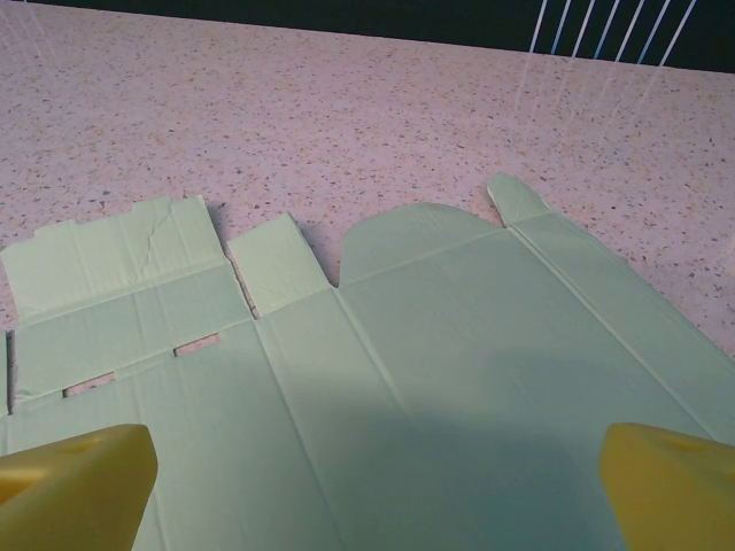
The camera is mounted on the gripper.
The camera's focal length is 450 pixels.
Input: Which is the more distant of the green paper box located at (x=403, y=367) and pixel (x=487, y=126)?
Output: pixel (x=487, y=126)
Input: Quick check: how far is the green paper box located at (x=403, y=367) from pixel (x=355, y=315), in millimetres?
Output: Straight line: 35 millimetres.
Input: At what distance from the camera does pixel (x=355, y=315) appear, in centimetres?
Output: The depth is 21.2 centimetres.
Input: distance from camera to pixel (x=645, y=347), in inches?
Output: The depth is 8.0 inches.
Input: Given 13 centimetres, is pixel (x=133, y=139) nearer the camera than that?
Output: No
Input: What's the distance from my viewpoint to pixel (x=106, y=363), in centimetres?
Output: It's about 19.3 centimetres away.
